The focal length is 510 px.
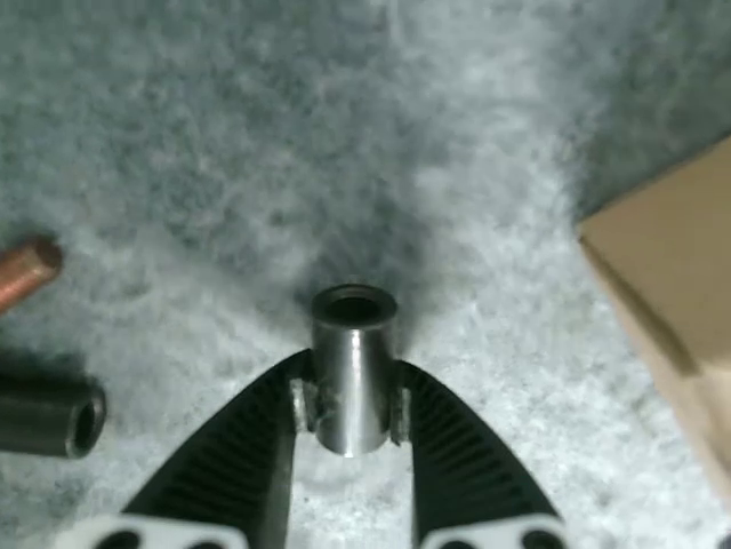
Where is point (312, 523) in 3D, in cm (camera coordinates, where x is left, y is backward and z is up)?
(2.0, -15.1, -7.2)

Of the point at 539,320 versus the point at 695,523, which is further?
the point at 695,523

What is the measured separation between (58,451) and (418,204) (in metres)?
0.104

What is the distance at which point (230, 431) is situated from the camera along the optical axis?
0.313 feet

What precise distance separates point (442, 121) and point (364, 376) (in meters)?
0.054

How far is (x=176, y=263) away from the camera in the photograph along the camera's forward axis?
0.387 feet

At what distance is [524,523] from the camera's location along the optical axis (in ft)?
0.245

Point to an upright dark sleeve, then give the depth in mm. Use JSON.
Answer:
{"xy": [354, 343], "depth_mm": 102}

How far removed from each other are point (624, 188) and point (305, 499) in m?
0.116

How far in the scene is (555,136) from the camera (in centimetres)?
10.3

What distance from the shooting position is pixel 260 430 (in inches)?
3.87

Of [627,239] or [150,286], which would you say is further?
[150,286]

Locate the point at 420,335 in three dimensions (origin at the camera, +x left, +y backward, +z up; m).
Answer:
(-0.010, -0.123, -0.014)

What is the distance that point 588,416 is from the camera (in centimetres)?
13.1

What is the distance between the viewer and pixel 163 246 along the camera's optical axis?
11.6 centimetres

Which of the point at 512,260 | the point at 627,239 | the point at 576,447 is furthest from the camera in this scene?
the point at 576,447

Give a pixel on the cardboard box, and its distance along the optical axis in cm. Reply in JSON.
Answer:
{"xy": [668, 309], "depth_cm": 7.4}

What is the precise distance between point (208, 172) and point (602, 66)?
0.081m

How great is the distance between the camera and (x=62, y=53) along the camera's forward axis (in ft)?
0.329
